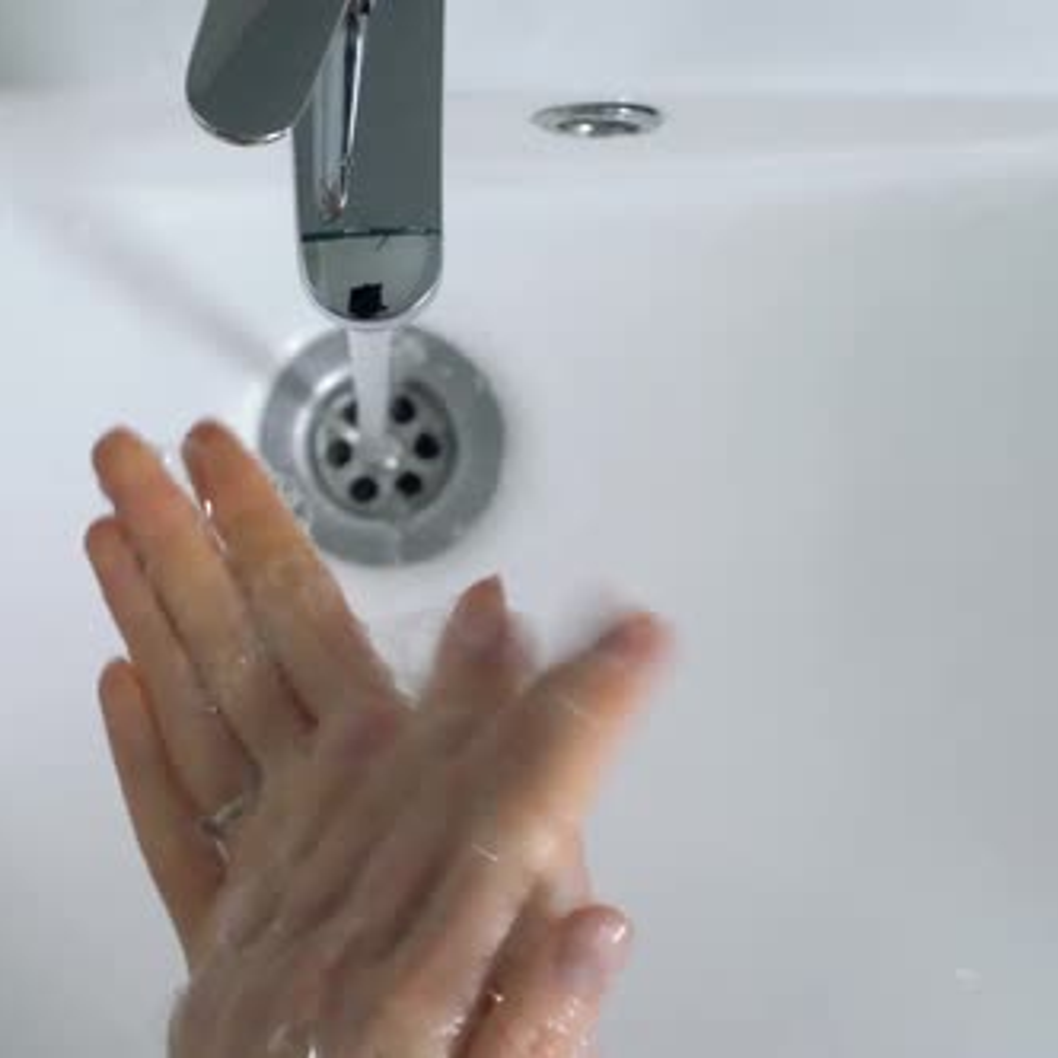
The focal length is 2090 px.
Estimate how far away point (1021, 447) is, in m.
0.509
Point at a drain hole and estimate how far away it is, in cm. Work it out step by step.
Position in the image: (600, 119)
Edges: (536, 119), (664, 119)
Apparent size = 664 - 536 = 128 px
True size ≈ 3.0 cm
Distance = focal length * true size / apparent size = 2090 * 3.0 / 128 = 49.0 cm
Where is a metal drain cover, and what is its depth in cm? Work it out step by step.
Position in the image: (403, 466)
Edges: (262, 425), (501, 473)
Apparent size = sqrt((501 - 262)^2 + (473 - 425)^2) = 244 px
True size ≈ 6.5 cm
Distance = focal length * true size / apparent size = 2090 * 6.5 / 244 = 55.7 cm
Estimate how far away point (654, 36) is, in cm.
45.1
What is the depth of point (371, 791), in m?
0.449
